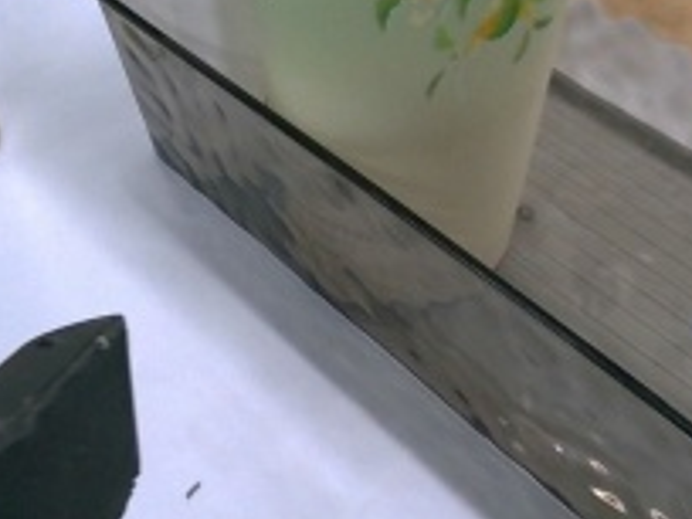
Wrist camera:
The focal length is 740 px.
Prompt: Tell me the distance from the camera to the spot at (x=344, y=486). Use cm. No need to be exact. Digits only.
Response: 21

Prompt: Which is farther from the spot the photo was taken from, the spot at (x=245, y=103) or the spot at (x=83, y=361)?
Response: spot at (x=245, y=103)

Prompt: In this picture, how far from the camera is the spot at (x=585, y=106)? Use cm. No need to be exact. Digits only.
Response: 30

Prompt: Okay, how far behind the spot at (x=354, y=130) does the spot at (x=245, y=340) sit? Use cm. No need to be exact. Digits only.
Response: 6

Prompt: how far away is the spot at (x=456, y=503) from the camera in this shot
Use cm. No need to be exact. Digits only.
Response: 21

Prompt: How far do you reckon the spot at (x=83, y=361) is from the spot at (x=585, y=106)? Use cm. No need to be exact. Digits only.
Response: 26

Prompt: How distant is the spot at (x=456, y=503) from the spot at (x=245, y=340)? Use cm. No need to be exact. Digits only.
Response: 9

